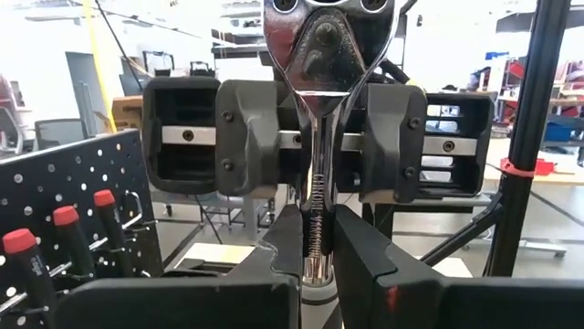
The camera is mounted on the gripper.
Need the closer of the black post at pixel 537,137 and the spot at 168,239 to the camera. Answer: The black post at pixel 537,137
What's the depth of the spot at 348,17 in this frame? Answer in metres. Answer: Roughly 0.08 metres
How far back from the lens is the spot at 46,185? Answer in metres. Answer: Roughly 0.23 metres
Camera distance of the spot at 457,57? Answer in metres. Answer: Roughly 4.64 metres
camera to the spot at 26,50 distance pls
Answer in metres. Answer: Roughly 4.20 metres
Tell me the distance from the camera to the spot at 32,75. Answer in metres. Answer: Roughly 4.24 metres
Camera distance of the spot at 297,223? Answer in metres. Answer: Roughly 0.09 metres
The spot at 297,223 from the black post at pixel 537,137, distance? Answer in metres. Answer: Roughly 0.61 metres
